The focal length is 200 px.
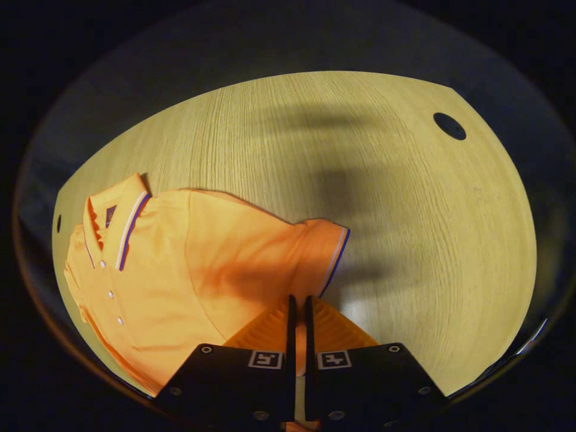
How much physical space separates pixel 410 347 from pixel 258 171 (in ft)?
0.751

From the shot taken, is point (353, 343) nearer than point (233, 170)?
Yes

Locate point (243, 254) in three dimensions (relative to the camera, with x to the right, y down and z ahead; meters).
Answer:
(-0.034, 0.033, 0.142)

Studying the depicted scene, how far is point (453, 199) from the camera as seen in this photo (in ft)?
0.451

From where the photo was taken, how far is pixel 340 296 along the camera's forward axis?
12.9 centimetres

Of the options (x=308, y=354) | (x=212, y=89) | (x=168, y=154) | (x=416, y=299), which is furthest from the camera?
(x=212, y=89)

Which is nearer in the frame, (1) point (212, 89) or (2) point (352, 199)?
(2) point (352, 199)

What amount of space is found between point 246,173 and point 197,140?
85 mm

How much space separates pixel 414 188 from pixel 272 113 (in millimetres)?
168

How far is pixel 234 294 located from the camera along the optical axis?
0.441 ft

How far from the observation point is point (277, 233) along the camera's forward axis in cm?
14.5

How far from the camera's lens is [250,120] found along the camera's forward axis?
18.1 cm

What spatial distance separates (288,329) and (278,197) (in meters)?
0.110

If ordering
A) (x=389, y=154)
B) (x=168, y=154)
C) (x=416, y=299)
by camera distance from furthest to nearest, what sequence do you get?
(x=168, y=154), (x=389, y=154), (x=416, y=299)

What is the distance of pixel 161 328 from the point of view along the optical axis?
0.126 m

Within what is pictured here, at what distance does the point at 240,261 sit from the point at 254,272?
0.014 metres

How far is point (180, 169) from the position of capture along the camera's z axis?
0.565 ft

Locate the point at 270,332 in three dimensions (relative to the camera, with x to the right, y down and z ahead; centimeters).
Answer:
(-1.1, 7.3, 8.9)

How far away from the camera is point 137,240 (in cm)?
14.5

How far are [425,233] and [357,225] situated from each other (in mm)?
64

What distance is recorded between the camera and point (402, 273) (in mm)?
127

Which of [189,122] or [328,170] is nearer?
[328,170]

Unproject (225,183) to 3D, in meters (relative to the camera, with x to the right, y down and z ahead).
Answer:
(-0.056, -0.033, 0.162)
